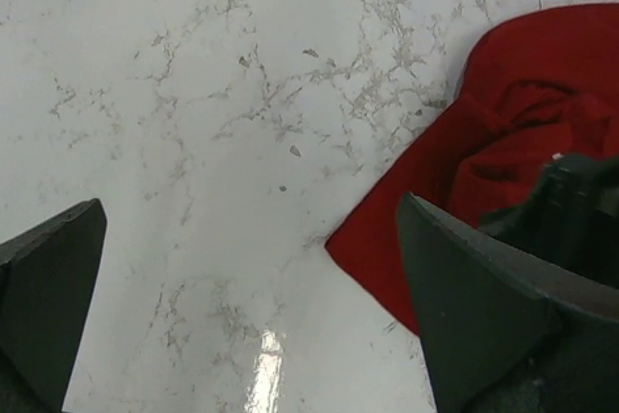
(1) So is the red cloth at (556, 80) left of the fingers, or right of them? Return JSON.
Solution: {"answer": "right"}
(2) Let me know the depth of the red cloth at (556, 80). Give it in inches. Return JSON.
Solution: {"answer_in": 18.2}
